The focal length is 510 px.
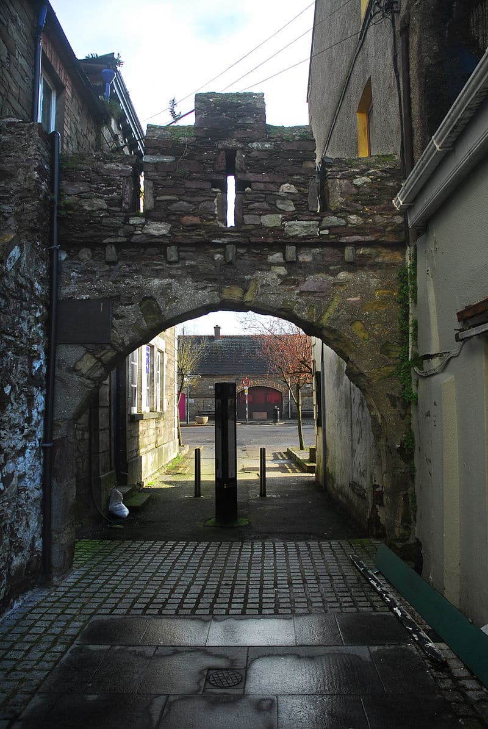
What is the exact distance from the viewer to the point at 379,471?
562 cm

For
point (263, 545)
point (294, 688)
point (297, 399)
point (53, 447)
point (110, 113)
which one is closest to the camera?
point (294, 688)

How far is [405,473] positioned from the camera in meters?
4.83

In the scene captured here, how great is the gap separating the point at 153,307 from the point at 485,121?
10.1 ft

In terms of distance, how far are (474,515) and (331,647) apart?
1305 millimetres

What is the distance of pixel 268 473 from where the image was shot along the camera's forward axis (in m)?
11.9

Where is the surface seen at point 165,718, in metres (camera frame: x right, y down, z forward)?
(-0.41, 1.84, 2.67)

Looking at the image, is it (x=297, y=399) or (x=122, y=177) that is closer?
(x=122, y=177)

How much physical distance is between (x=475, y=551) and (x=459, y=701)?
99cm

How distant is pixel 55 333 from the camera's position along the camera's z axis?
481 centimetres

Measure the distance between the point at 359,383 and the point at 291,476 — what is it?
6.62 m

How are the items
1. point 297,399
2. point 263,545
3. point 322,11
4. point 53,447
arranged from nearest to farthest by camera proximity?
point 53,447
point 263,545
point 322,11
point 297,399

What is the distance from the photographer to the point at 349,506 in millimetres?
7062

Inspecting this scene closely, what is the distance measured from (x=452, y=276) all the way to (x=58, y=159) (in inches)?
145

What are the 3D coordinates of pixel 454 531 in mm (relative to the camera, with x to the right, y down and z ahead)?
(1585, 1260, 3881)

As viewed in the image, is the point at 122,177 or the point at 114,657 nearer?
the point at 114,657

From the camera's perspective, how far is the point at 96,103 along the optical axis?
778cm

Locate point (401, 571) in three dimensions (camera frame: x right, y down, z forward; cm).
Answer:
(130, 172, 426)

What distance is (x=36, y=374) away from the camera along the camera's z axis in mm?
4539

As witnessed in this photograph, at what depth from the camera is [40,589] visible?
14.4ft

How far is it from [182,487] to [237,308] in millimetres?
5575

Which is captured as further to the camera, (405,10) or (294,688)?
(405,10)

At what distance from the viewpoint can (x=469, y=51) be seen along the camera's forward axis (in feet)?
14.5
